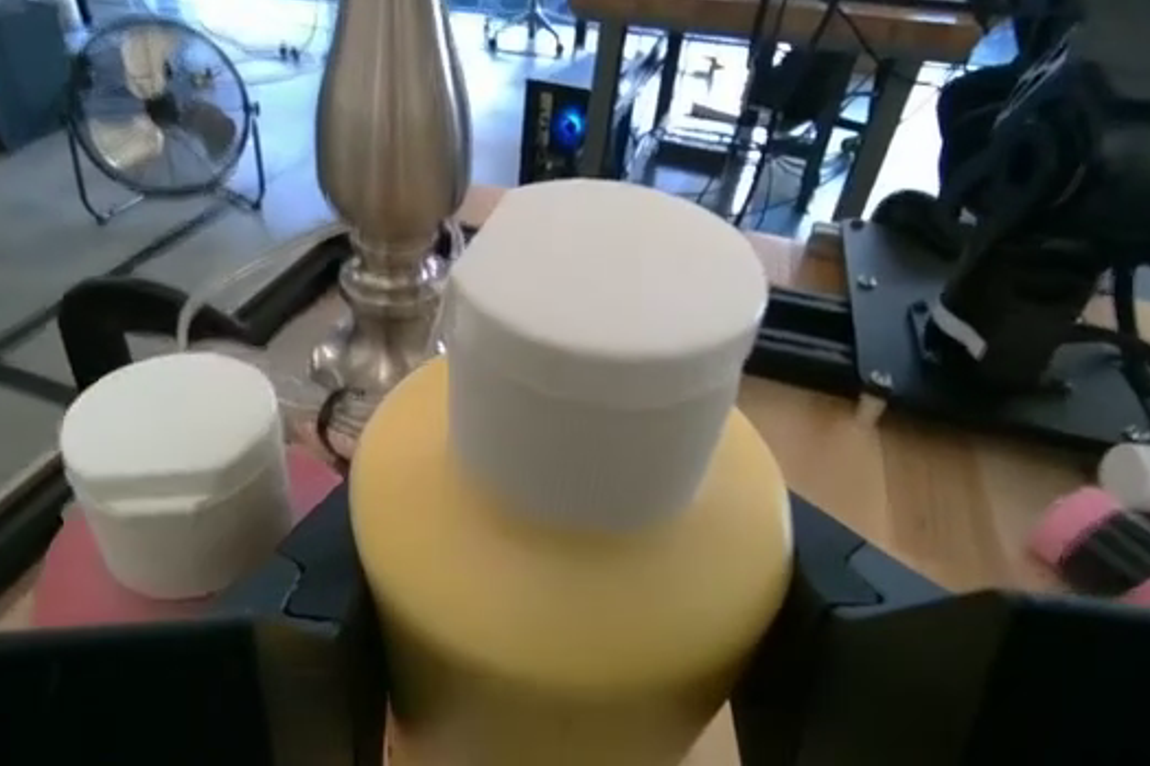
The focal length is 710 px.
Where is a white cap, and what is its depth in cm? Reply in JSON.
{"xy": [599, 340], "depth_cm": 5.2}
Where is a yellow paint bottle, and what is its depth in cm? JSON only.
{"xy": [566, 570], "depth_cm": 6.6}
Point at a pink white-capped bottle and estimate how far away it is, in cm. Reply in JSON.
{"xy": [171, 493], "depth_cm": 9.0}
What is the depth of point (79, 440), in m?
0.090
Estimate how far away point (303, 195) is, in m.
2.535
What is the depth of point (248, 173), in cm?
263.4
